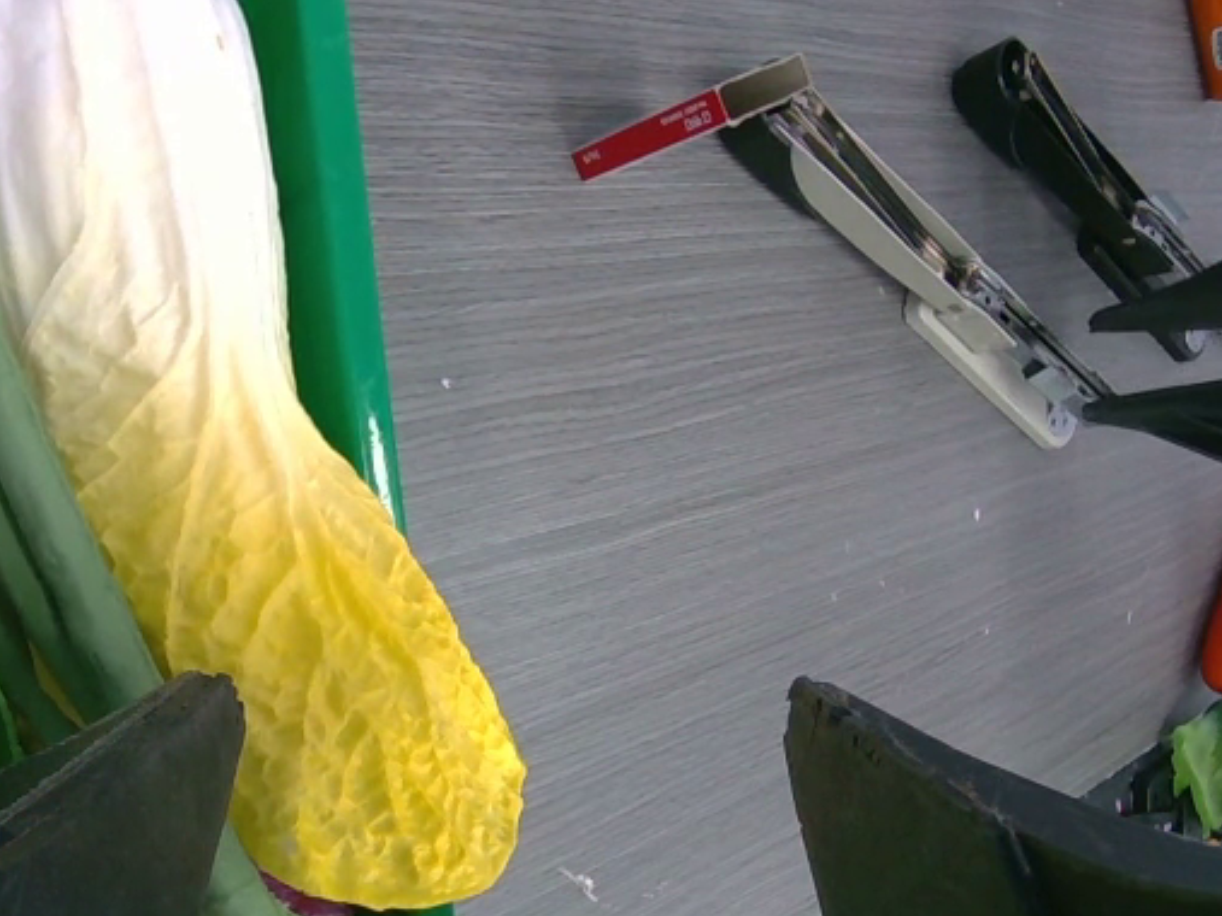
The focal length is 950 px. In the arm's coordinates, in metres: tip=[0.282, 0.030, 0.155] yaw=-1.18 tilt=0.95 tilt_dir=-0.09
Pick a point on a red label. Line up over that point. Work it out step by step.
Red label: pixel (697, 116)
Where the gripper would land: (397, 663)
Offset right in the picture: about 0.116 m
Offset up in the picture: about 0.143 m
Picture right, in the arm's axes = (cos(yaw), sin(yaw)) = (cos(-1.18), sin(-1.18)) = (0.381, -0.925)
Picture up, in the arm's axes = (-sin(yaw), cos(yaw)) = (0.925, 0.381)
Move = offset right * picture right + offset up * picture up = 0.116 * (0.381, -0.925) + 0.143 * (0.925, 0.381) = (0.176, -0.053) m
New position = tip + move = (0.282, 0.030) + (0.176, -0.053) = (0.458, -0.023) m
Length of the move = sqrt(0.176^2 + (-0.053)^2) = 0.184 m
Already lined up (within 0.02 m)? 0.184 >= 0.02, so no
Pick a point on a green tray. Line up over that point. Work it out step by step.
Green tray: pixel (300, 34)
Where the gripper would land: (397, 663)
Offset right in the picture: about -0.004 m
Offset up in the picture: about 0.132 m
Picture right, in the arm's axes = (cos(yaw), sin(yaw)) = (cos(-1.18), sin(-1.18)) = (0.381, -0.925)
Picture up, in the arm's axes = (-sin(yaw), cos(yaw)) = (0.925, 0.381)
Move = offset right * picture right + offset up * picture up = -0.004 * (0.381, -0.925) + 0.132 * (0.925, 0.381) = (0.121, 0.054) m
New position = tip + move = (0.282, 0.030) + (0.121, 0.054) = (0.403, 0.084) m
Length of the move = sqrt(0.121^2 + 0.054^2) = 0.133 m
Already lined up (within 0.02 m)? 0.133 >= 0.02, so no
